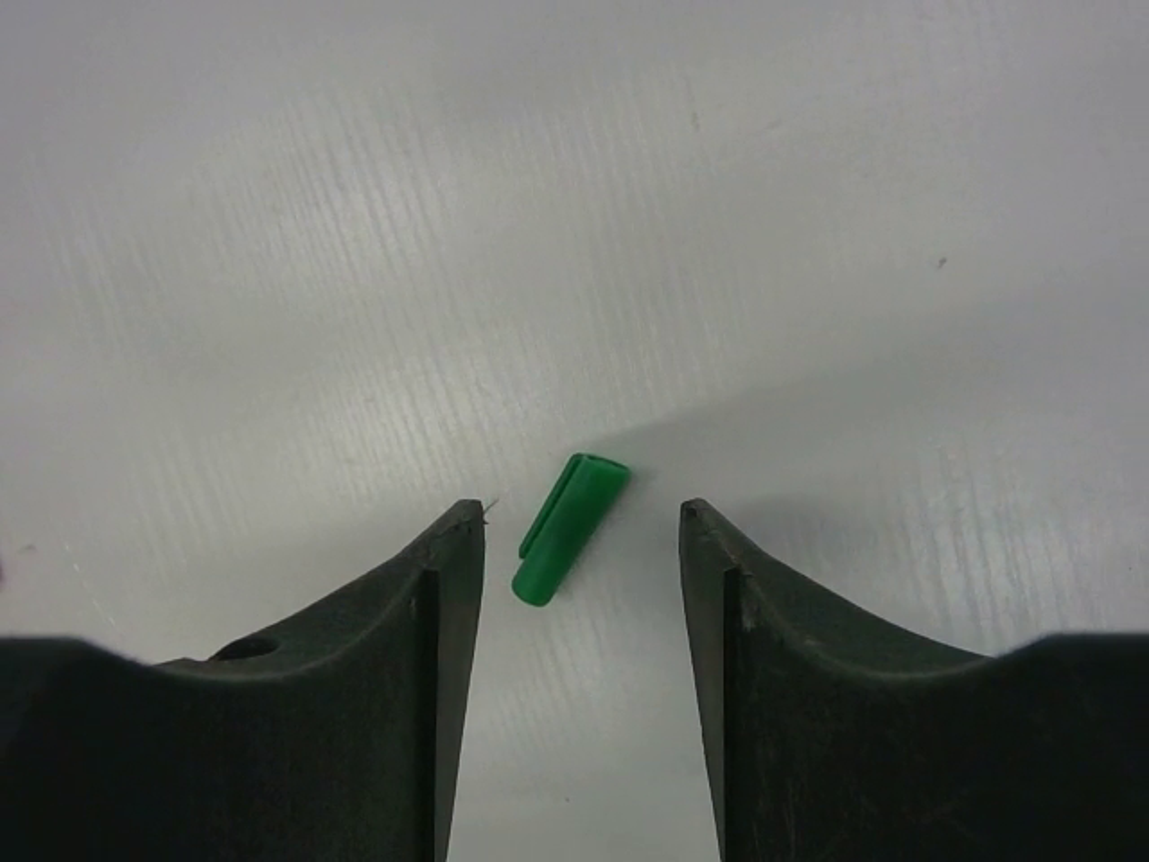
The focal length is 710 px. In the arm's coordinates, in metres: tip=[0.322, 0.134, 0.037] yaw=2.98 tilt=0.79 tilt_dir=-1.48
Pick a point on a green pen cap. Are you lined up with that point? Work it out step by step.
Green pen cap: at (593, 480)
Spot straight below the gripper: (599, 499)
Error right in the picture: about -0.001 m
Error up in the picture: about 0.005 m
Picture right, in the arm's axes = (cos(yaw), sin(yaw)) = (cos(2.98), sin(2.98)) = (-0.987, 0.161)
Picture up, in the arm's axes = (-sin(yaw), cos(yaw)) = (-0.161, -0.987)
Move = error right * picture right + error up * picture up = -0.001 * (-0.987, 0.161) + 0.005 * (-0.161, -0.987) = (0.000, -0.005) m
Goal = tip + move = (0.322, 0.134) + (0.000, -0.005) = (0.322, 0.129) m
Length of the move = sqrt(0.000^2 + (-0.005)^2) = 0.005 m
Lined up (within 0.02 m)? 0.005 < 0.02, so yes
